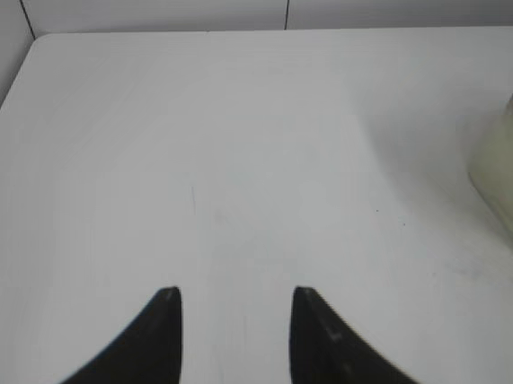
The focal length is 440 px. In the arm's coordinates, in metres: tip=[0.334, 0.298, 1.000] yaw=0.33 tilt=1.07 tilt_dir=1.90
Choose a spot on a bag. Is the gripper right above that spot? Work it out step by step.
Bag: pixel (495, 161)
Going straight down, the gripper lands: below the picture
Gap right in the picture ≈ 0.239 m
Gap up in the picture ≈ 0.237 m
Picture right, in the arm's axes = (cos(yaw), sin(yaw)) = (cos(0.33), sin(0.33)) = (0.946, 0.324)
Picture up, in the arm's axes = (-sin(yaw), cos(yaw)) = (-0.324, 0.946)
Move = gap right * picture right + gap up * picture up = 0.239 * (0.946, 0.324) + 0.237 * (-0.324, 0.946) = (0.149, 0.302) m
New position = tip + move = (0.334, 0.298) + (0.149, 0.302) = (0.483, 0.600) m
Length of the move = sqrt(0.149^2 + 0.302^2) = 0.337 m
Lined up (within 0.02 m)? 0.337 >= 0.02, so no
